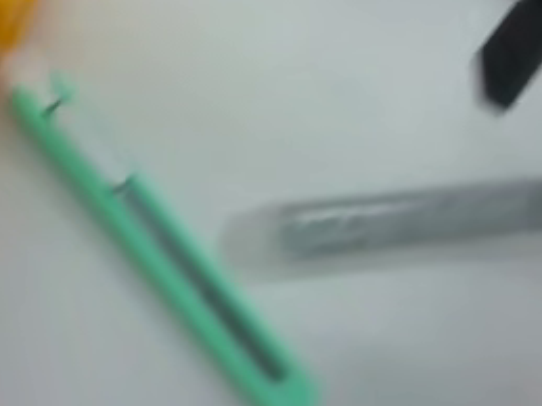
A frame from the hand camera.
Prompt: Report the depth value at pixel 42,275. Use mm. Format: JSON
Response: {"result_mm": 334}

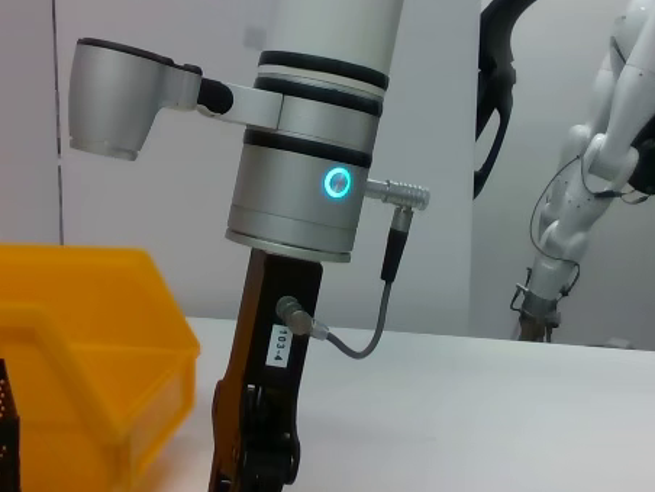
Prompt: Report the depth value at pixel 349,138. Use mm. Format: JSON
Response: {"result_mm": 366}

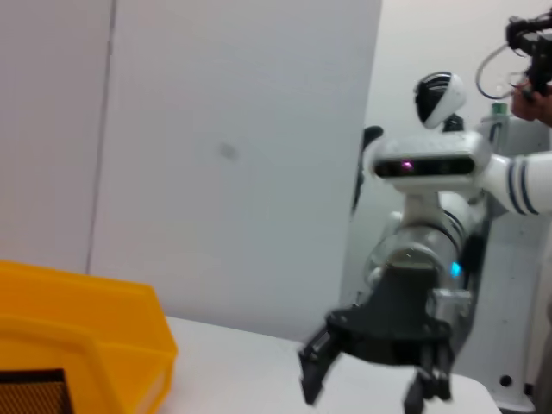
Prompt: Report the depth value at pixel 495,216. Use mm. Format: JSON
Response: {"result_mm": 1832}

